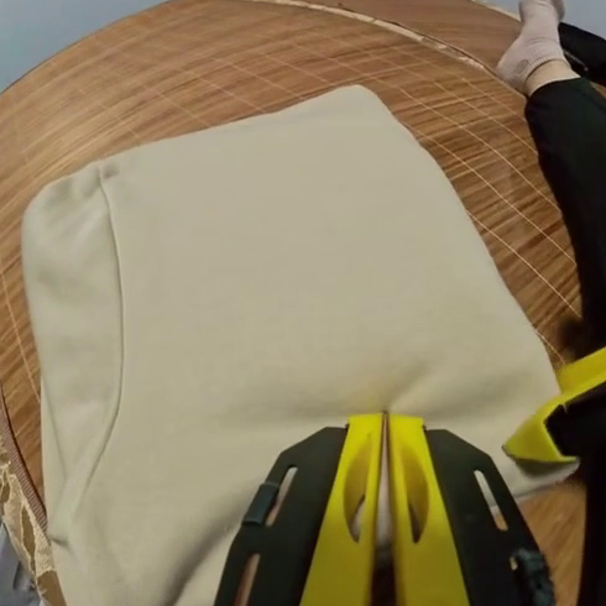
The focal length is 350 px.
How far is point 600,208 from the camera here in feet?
1.017

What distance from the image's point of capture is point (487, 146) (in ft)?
1.488

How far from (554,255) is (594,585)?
14.10 inches

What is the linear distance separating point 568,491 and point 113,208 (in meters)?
0.462

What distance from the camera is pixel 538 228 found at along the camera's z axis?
1.221ft

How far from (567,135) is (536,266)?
0.242 m

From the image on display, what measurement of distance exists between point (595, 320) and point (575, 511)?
20.0 centimetres

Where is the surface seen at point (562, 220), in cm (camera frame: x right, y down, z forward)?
(32.4, -13.5, 38.4)

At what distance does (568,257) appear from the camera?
1.140ft

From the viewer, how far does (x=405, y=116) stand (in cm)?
48.3

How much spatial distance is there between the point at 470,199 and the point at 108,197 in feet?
1.231

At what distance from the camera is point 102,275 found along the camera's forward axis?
0.251 m

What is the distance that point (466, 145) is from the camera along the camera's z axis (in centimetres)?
45.0

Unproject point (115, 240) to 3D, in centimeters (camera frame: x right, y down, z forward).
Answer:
(-14.7, -5.7, 26.7)

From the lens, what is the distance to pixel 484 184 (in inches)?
15.99

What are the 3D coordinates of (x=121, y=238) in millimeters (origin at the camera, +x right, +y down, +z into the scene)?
(-142, -58, 267)

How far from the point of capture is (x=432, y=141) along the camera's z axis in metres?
0.449
